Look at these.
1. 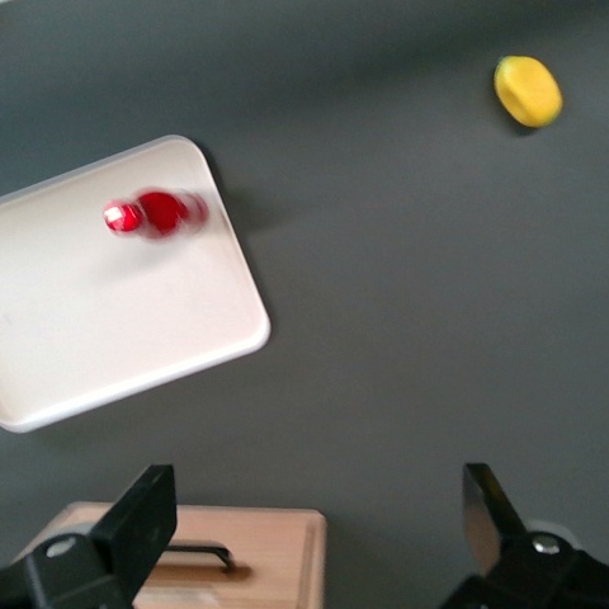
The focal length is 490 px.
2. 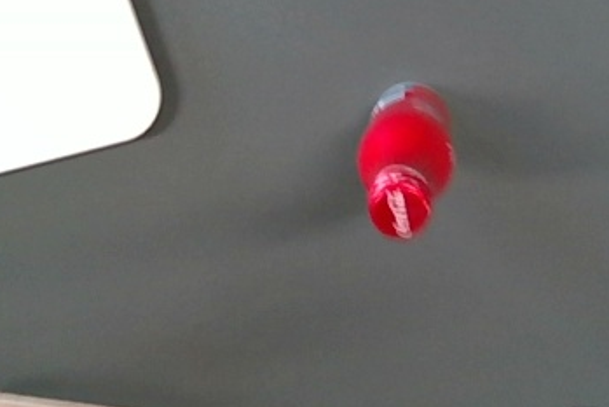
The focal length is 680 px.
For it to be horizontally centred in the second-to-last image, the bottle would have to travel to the right.
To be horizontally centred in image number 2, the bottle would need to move left.
